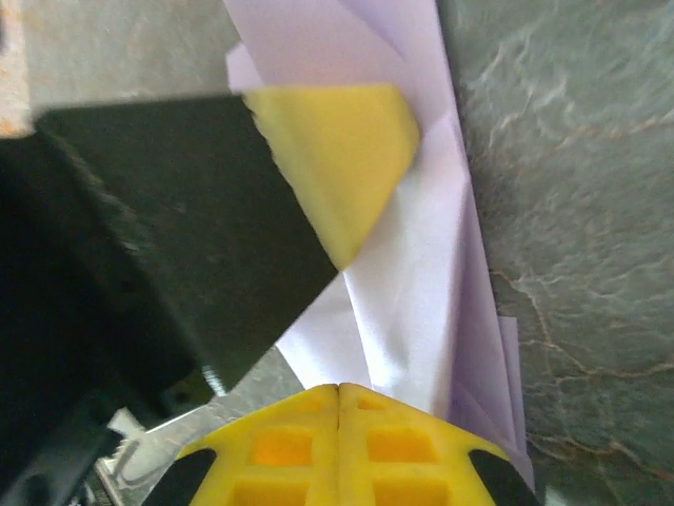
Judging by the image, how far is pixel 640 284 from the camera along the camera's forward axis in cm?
6.9

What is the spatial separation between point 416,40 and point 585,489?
10.1 cm

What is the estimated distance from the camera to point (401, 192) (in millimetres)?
101

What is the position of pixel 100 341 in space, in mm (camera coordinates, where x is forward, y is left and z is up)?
(81, 48, -18)

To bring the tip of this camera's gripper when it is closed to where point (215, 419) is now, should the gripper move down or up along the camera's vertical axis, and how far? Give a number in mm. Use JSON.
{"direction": "down", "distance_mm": 45}

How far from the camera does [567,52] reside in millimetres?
75

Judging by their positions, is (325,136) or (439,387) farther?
(439,387)

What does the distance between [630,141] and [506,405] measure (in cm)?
5.7

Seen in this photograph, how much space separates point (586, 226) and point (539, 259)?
0.01 m

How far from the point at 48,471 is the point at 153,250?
1.66 inches

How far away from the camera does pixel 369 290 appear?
0.11 metres

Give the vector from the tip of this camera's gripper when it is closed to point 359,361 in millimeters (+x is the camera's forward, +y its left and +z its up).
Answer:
(27, -5, 3)

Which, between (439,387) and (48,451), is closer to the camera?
(48,451)

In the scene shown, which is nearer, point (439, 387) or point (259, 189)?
point (259, 189)

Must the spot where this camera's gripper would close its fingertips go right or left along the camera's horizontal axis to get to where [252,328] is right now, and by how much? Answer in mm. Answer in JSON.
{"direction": "left", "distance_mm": 17}

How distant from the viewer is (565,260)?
0.08 m

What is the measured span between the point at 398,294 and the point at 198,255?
52 mm

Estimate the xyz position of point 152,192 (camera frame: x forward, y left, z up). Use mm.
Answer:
(68, 32, 10)

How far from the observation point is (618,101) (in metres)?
0.07

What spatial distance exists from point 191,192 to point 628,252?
0.08 meters

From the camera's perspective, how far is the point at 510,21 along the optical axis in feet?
0.27

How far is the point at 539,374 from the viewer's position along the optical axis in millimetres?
83

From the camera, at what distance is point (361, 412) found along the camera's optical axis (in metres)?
0.08

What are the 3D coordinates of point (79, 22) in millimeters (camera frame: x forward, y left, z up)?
(306, 197, 170)

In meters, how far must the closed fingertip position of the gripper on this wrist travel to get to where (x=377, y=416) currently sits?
0.02
